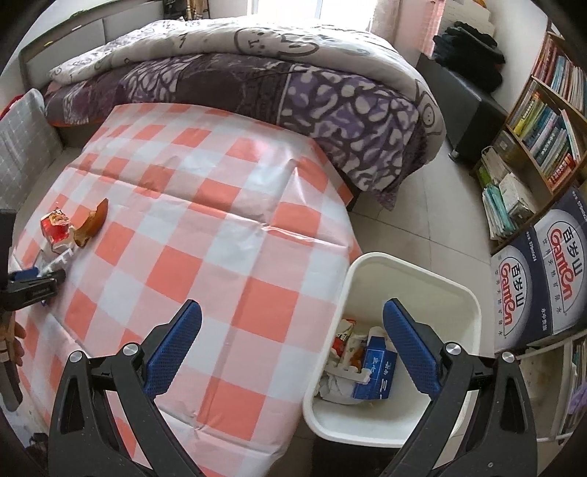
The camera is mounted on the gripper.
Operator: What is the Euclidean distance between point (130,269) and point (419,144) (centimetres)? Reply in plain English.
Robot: approx 57.6 centimeters
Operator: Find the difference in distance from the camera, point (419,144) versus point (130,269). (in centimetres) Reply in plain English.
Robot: Depth difference is 19.4 centimeters.
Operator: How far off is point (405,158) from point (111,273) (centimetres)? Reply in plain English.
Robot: roughly 54.7 centimeters
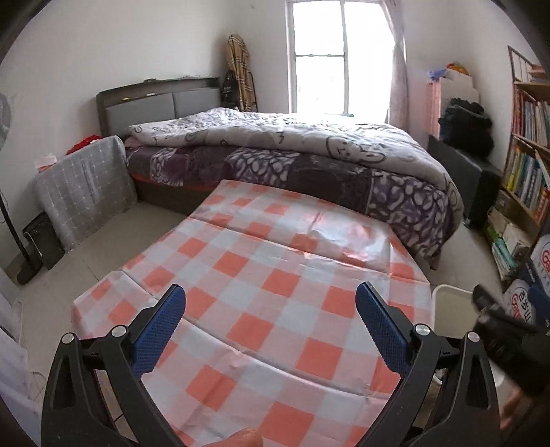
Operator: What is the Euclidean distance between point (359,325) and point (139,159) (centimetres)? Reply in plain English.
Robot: approx 134.2 centimeters
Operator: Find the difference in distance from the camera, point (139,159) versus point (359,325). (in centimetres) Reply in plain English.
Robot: Depth difference is 76.9 centimeters.
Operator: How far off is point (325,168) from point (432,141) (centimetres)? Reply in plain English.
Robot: roughly 195.8 centimeters
